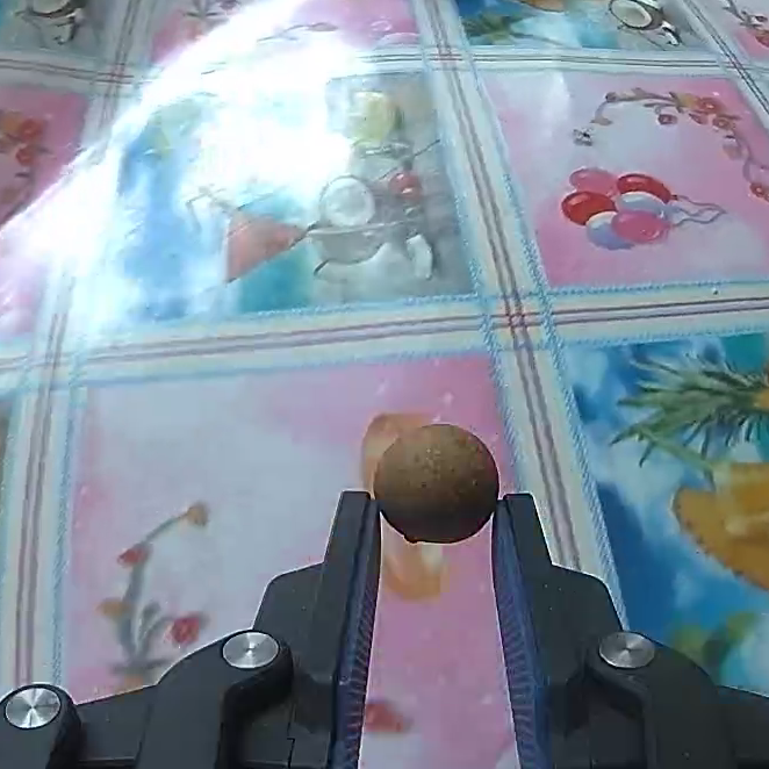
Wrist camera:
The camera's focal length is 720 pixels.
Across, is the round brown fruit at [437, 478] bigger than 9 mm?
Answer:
yes
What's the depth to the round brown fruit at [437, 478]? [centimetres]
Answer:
11.5 cm
